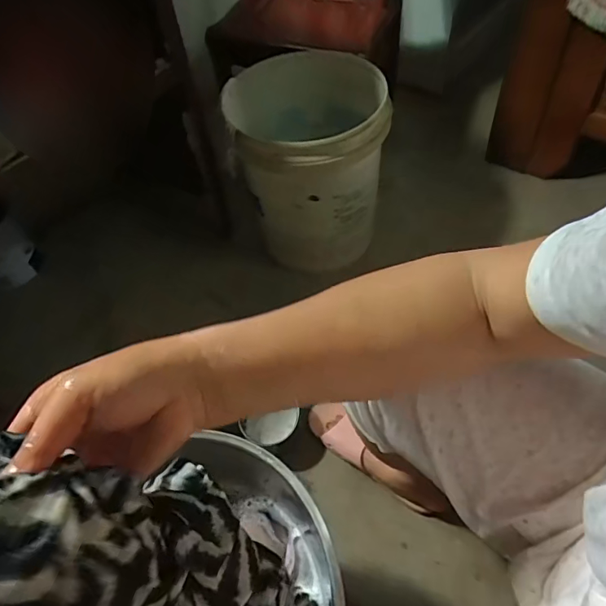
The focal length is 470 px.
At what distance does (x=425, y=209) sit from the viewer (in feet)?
3.57

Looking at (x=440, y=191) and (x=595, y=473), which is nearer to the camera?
(x=595, y=473)

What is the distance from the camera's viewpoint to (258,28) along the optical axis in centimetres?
119.4

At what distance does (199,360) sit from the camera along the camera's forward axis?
27.5 centimetres

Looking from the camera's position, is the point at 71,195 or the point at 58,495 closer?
the point at 58,495

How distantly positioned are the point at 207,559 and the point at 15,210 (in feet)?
3.22

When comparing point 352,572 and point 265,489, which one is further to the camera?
point 352,572

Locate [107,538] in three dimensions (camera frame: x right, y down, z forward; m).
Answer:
(-0.095, 0.115, 0.232)

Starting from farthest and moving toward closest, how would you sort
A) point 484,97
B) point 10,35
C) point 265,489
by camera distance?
point 484,97
point 10,35
point 265,489

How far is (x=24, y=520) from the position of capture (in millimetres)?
214

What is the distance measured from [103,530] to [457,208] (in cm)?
101.9

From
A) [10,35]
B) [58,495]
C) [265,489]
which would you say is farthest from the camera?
[10,35]

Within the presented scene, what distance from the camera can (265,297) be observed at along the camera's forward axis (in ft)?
3.61

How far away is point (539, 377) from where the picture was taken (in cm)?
36.1

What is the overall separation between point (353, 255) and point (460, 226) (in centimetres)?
30.2

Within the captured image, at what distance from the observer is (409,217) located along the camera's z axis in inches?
43.29

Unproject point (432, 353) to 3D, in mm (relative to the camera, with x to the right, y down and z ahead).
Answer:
(86, 33, 310)

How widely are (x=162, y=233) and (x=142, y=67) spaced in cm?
38.0

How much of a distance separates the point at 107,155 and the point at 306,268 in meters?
0.46

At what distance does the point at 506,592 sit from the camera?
0.63 meters

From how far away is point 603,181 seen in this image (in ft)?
3.39

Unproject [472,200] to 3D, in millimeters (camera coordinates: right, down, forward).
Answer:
(395, -238, 1083)

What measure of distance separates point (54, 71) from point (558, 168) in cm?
105.4
